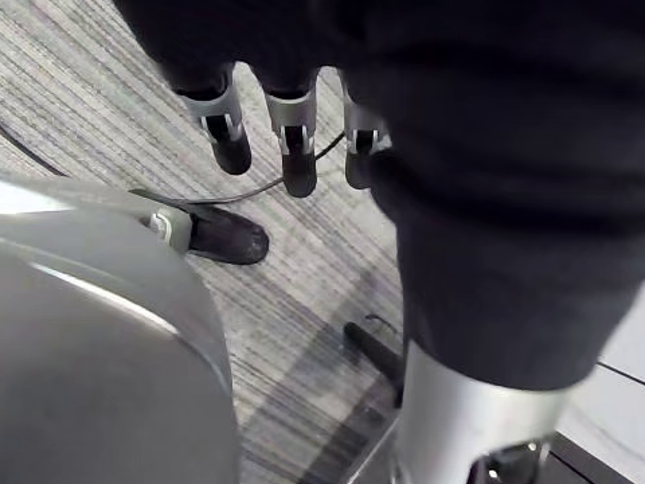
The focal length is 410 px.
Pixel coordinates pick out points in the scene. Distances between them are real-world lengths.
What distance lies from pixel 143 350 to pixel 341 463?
0.686 metres

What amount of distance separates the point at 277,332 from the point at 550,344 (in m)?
0.589

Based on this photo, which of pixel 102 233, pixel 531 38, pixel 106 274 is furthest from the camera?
pixel 102 233

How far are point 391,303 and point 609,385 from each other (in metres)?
0.409

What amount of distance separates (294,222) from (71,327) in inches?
19.43

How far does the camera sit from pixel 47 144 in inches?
20.24

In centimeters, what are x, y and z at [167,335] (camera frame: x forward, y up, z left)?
(13.4, -3.0, 4.9)

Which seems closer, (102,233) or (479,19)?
(479,19)

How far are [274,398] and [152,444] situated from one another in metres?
0.575

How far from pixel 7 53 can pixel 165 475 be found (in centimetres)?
57.3

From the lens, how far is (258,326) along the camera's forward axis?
0.613 m

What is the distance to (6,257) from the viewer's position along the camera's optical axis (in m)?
0.124

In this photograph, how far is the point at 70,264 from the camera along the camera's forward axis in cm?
14.0

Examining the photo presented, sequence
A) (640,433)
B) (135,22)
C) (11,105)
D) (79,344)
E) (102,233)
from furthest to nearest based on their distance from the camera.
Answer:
(640,433) > (11,105) > (102,233) > (79,344) > (135,22)

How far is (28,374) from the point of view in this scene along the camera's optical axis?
0.302ft

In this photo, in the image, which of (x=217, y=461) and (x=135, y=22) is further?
(x=217, y=461)

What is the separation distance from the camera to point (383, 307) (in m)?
0.669

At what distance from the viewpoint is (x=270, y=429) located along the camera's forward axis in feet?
2.135

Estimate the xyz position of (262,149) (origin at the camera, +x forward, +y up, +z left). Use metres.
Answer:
(0.575, 0.129, 0.082)

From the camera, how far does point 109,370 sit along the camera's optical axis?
0.352 feet

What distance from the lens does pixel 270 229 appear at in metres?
0.593

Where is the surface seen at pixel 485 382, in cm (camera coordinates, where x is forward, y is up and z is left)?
(6.1, -2.2, -2.5)

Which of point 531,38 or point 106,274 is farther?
point 106,274
